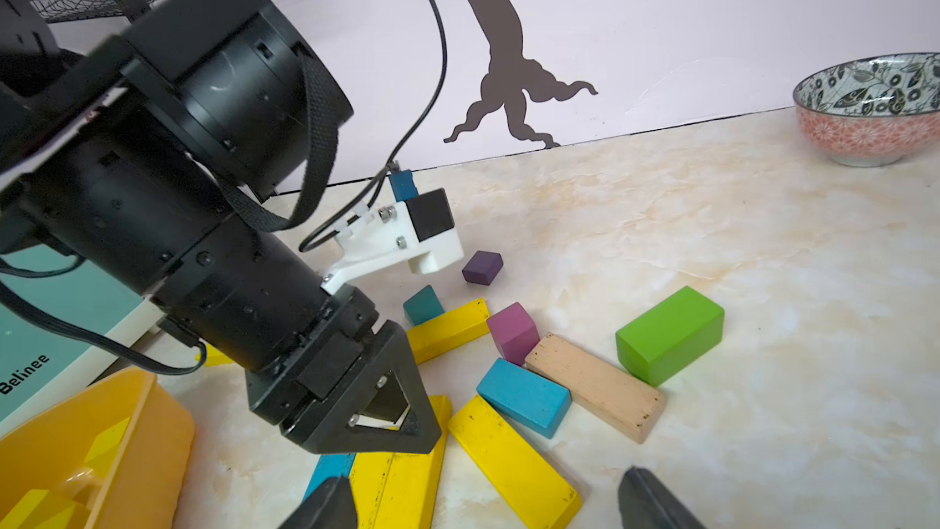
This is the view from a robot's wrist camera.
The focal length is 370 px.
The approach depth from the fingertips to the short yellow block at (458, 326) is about 20.5 cm.
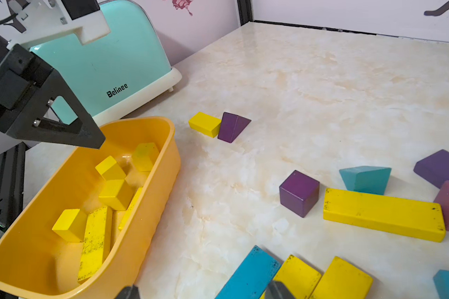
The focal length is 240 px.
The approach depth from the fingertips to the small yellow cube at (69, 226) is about 16.8 cm.
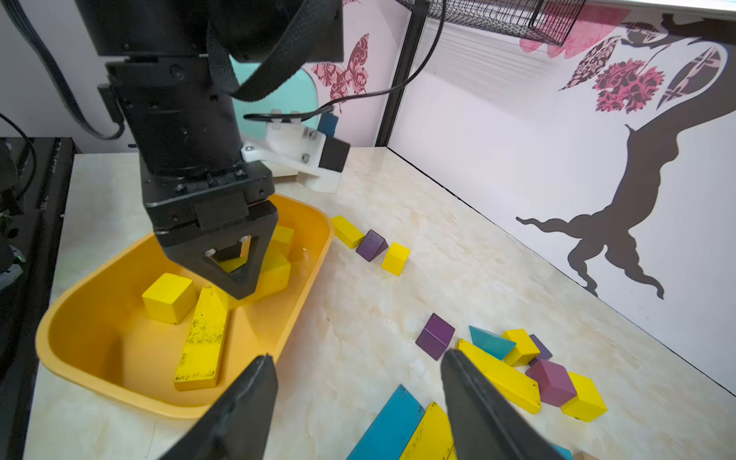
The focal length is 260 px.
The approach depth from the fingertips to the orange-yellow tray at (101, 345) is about 8.3 cm.
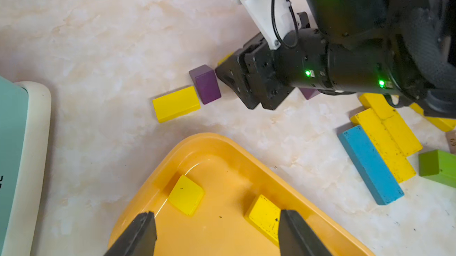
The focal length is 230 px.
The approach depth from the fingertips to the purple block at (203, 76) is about 23.6 cm.
